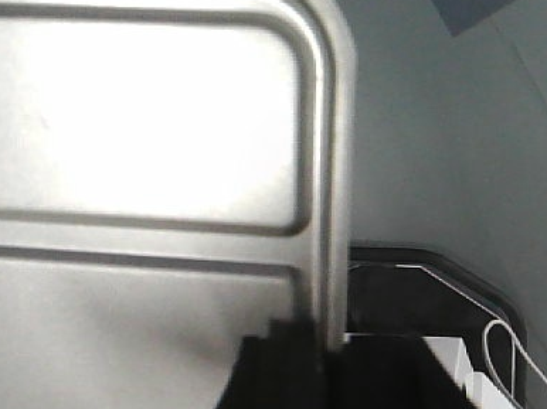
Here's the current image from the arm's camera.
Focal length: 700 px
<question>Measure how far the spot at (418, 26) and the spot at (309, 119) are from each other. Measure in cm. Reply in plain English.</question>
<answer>~83.6 centimetres</answer>
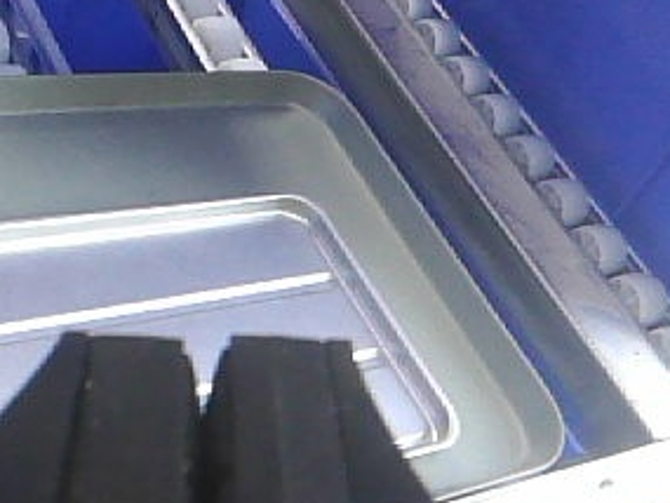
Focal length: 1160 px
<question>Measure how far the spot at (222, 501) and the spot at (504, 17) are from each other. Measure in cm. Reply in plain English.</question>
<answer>~65.5 centimetres</answer>
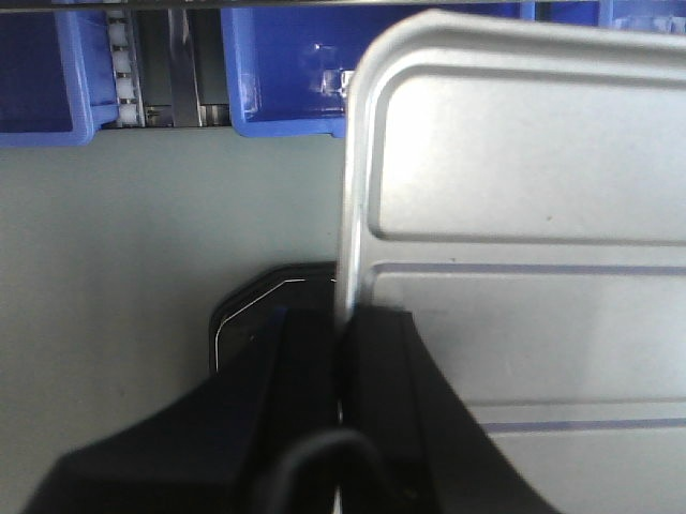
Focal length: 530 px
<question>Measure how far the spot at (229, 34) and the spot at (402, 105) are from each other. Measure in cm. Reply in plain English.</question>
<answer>~55.6 centimetres</answer>
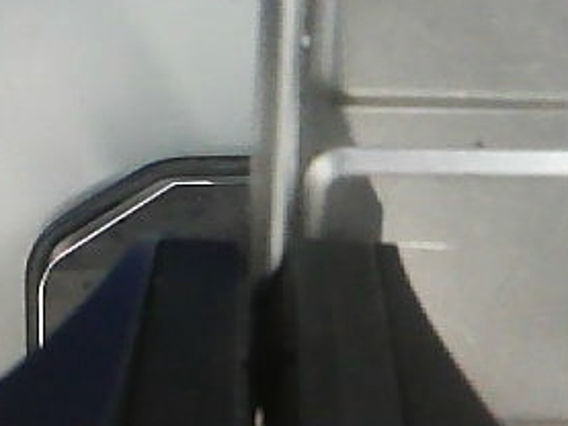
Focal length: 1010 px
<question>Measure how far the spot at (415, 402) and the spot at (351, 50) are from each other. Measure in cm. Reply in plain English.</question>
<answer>~6.6 centimetres</answer>
